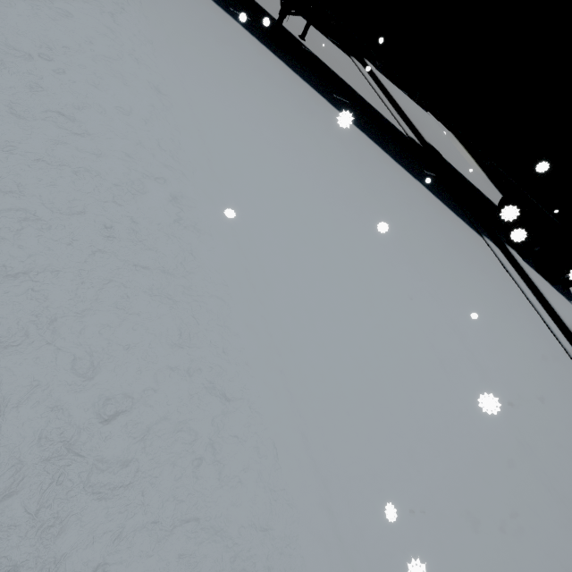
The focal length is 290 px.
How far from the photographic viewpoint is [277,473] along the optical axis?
2.50 m

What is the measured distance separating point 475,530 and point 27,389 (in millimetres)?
4570

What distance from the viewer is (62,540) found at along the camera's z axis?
1669mm

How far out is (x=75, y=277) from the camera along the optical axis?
2.42m

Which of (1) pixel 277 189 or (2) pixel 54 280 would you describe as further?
(1) pixel 277 189

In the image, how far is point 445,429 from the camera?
12.4 ft

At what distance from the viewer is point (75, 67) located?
145 inches

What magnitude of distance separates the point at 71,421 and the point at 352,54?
49.9 ft

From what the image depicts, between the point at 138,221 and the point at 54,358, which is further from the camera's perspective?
the point at 138,221

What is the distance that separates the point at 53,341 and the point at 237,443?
163cm

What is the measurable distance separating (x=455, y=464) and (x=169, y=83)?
22.8ft

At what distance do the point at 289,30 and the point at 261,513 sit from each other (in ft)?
41.5

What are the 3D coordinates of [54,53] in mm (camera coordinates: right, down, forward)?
(-2928, -2951, 3625)

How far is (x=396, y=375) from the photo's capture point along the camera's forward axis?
3.85 m

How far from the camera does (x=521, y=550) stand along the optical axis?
3395 mm

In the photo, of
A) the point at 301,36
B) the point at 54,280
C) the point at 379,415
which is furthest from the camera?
the point at 301,36

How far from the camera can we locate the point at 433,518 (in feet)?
10.0

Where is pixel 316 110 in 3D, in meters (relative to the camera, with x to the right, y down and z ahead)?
(0.78, -4.43, 7.21)

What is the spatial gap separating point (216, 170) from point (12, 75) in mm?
2338

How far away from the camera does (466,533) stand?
315 centimetres

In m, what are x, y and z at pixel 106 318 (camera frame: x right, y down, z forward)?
(-1.50, 0.27, 2.39)

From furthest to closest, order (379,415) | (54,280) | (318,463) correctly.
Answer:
(379,415), (318,463), (54,280)

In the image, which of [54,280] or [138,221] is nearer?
[54,280]
